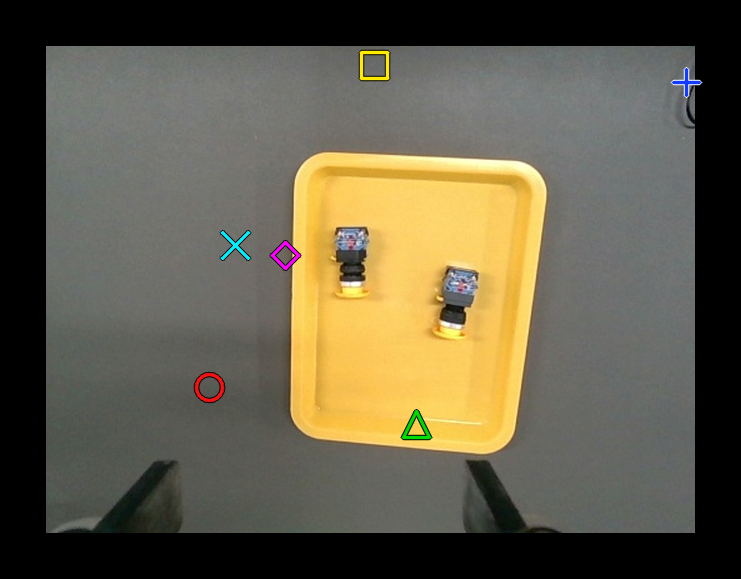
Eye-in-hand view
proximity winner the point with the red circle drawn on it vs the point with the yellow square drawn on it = The point with the yellow square drawn on it.
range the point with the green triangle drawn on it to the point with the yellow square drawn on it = 41.2 centimeters.
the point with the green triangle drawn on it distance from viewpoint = 59.1 centimeters.
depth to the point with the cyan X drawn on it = 56.6 centimeters.
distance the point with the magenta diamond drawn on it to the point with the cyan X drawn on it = 6.1 centimeters.
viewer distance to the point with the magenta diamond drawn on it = 56.5 centimeters.
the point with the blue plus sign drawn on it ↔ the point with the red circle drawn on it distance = 62.7 centimeters.
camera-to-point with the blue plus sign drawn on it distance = 50.8 centimeters.
